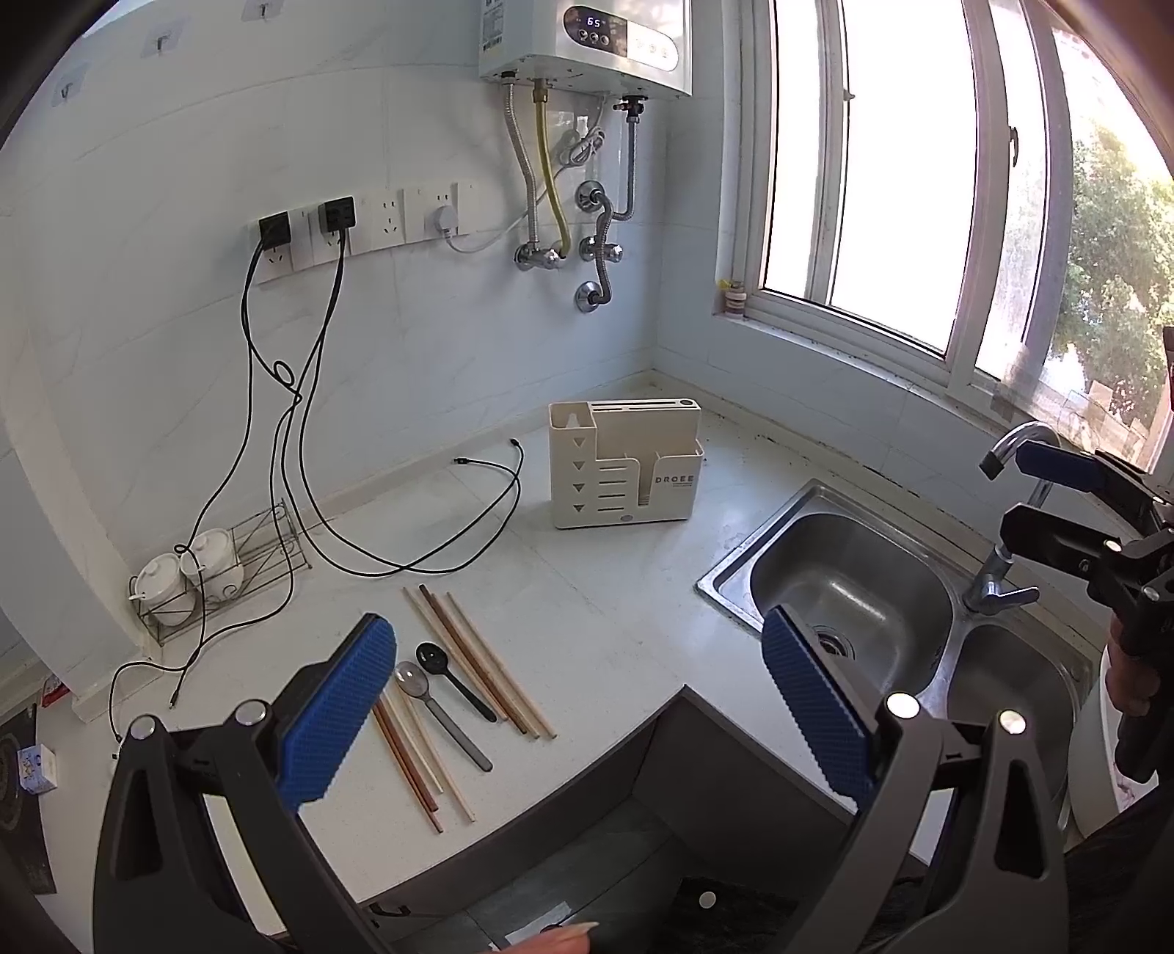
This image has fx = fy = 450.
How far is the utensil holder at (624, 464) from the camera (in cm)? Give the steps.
Physical size ≈ 21.6 cm
Edge pixels: (550, 466), (705, 460)
Apparent size = √((705 − 550)² + (466 − 460)²) = 155 px
Distance = focal length × physical size ÷ apparent size = 450 × 21.6 ÷ 155 = 62.7 cm
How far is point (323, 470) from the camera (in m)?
0.648
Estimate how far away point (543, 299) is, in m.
0.775
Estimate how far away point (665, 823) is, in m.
0.905
